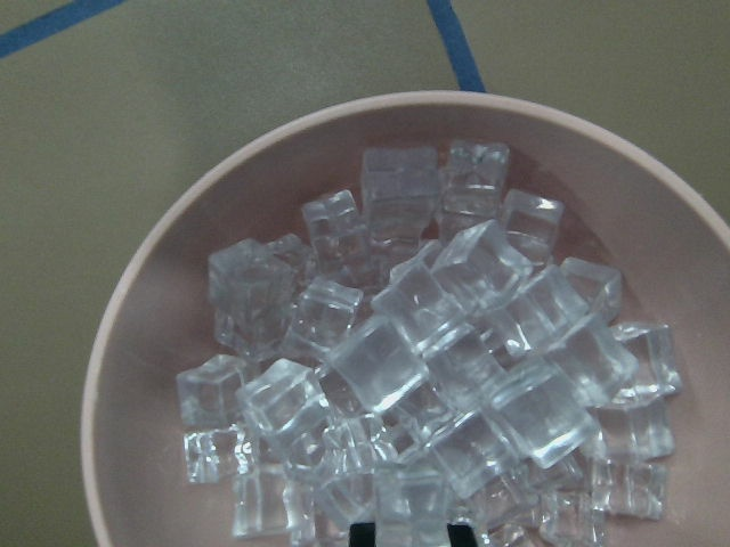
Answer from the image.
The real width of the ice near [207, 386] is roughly 2cm.
